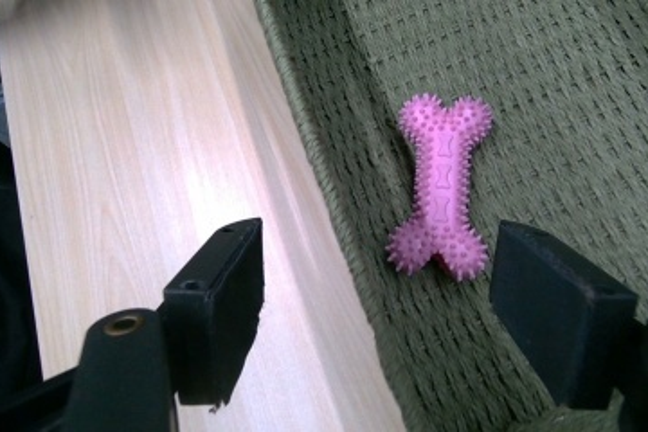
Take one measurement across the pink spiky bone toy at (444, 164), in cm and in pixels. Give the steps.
True size ≈ 9.5 cm
Opposite edges: (437, 256), (449, 109)
Size in the image = √((449 - 437)² + (256 - 109)²) = 147 px
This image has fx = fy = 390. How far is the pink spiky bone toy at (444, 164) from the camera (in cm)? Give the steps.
Depth = focal length × true size / size in the image = 390 × 9.5 / 147 = 25.2 cm
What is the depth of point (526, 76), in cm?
27.9
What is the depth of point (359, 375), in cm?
24.5
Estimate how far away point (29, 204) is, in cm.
31.5
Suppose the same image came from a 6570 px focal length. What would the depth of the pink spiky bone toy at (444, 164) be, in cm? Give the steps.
Depth = focal length × true size / size in the image = 6570 × 9.5 / 147 = 424.6 cm
